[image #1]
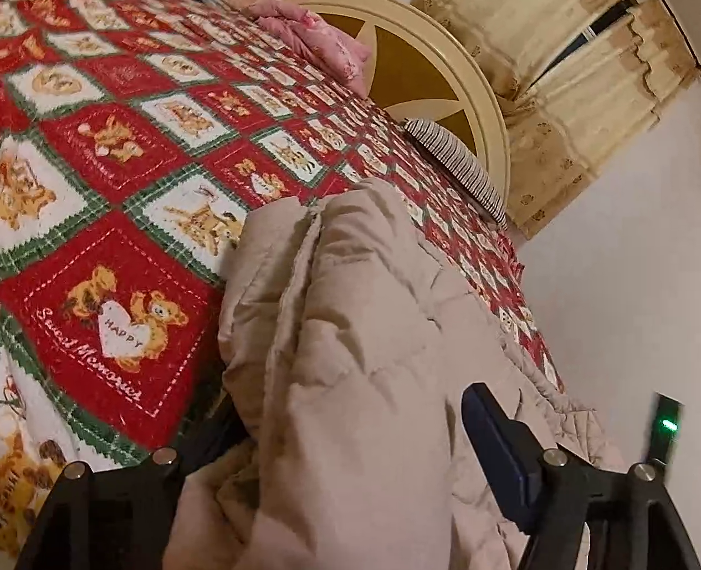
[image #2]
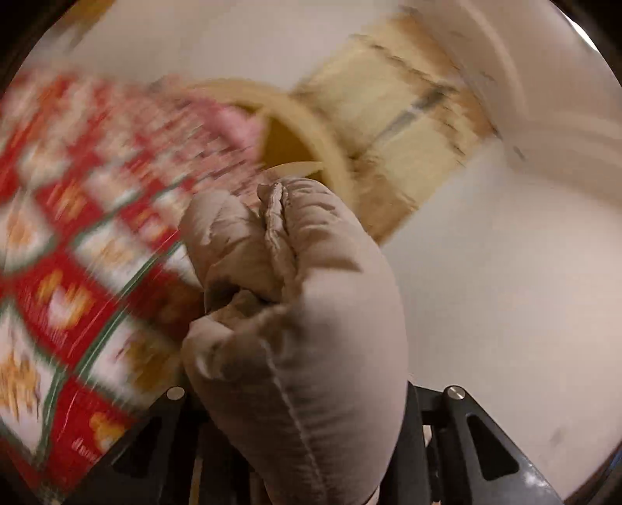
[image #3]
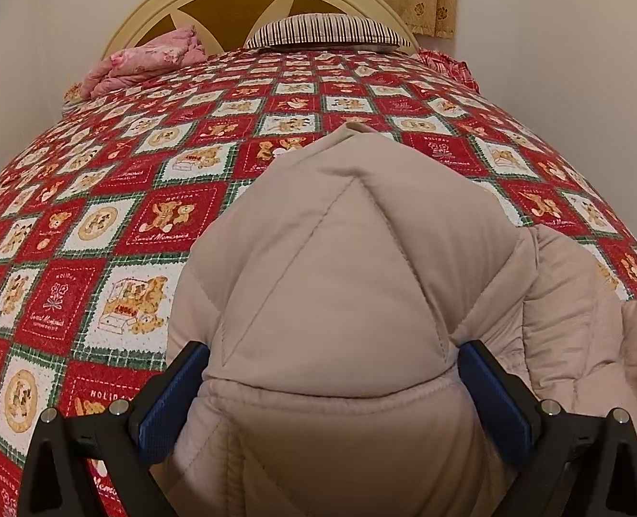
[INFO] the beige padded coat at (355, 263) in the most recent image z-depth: 0.1 m
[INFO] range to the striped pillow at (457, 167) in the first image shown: 1.3 m
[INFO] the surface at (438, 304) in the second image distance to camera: 1.6 m
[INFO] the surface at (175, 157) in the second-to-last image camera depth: 0.5 m
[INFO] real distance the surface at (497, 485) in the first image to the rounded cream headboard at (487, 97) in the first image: 1.8 m
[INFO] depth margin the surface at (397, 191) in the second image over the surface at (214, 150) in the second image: 1.0 m
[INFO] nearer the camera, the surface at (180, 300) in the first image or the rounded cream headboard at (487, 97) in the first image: the surface at (180, 300) in the first image
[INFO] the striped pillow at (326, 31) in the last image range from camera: 0.9 m
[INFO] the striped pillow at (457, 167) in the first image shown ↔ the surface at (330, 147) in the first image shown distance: 1.0 m
